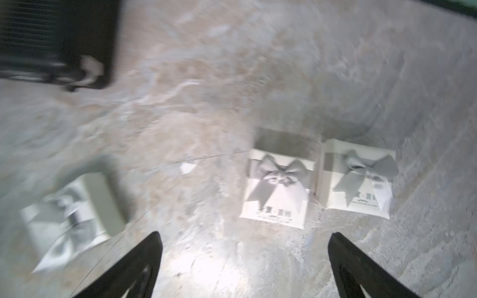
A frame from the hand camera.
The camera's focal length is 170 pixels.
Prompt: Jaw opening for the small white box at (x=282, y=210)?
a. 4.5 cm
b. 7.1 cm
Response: b. 7.1 cm

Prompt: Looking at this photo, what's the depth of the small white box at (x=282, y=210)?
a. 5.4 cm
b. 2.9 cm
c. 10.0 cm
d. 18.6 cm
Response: d. 18.6 cm

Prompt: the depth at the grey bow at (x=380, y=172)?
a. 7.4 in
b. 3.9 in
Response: a. 7.4 in

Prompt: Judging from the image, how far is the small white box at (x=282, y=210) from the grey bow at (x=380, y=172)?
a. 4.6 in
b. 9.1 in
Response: a. 4.6 in

